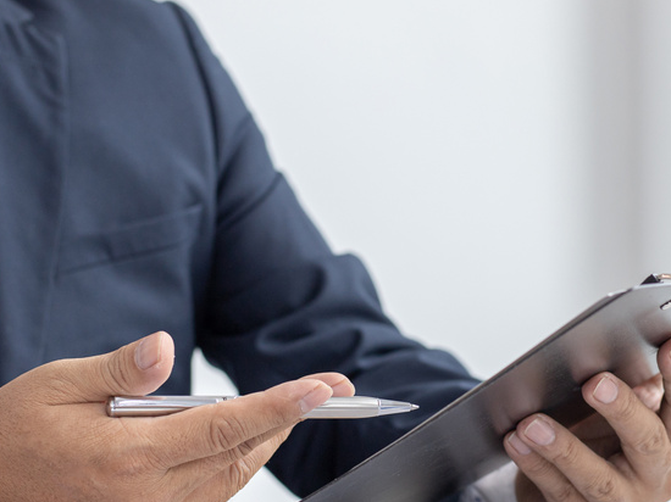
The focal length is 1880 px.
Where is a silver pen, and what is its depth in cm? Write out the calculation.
Location: (319, 412)
Endpoints: (106, 406), (417, 410)
Span in pixels = √((417 − 106)² + (410 − 406)²) = 311 px
Actual span ≈ 11.3 cm
Distance from the camera = focal length × actual span ÷ span in pixels = 1880 × 11.3 ÷ 311 = 68.3 cm
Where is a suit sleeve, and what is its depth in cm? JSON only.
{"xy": [309, 312], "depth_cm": 112.6}
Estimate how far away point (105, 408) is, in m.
0.686
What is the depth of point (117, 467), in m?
0.682
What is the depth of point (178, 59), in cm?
118.7
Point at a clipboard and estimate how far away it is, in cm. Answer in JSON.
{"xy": [489, 417], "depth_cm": 75.8}
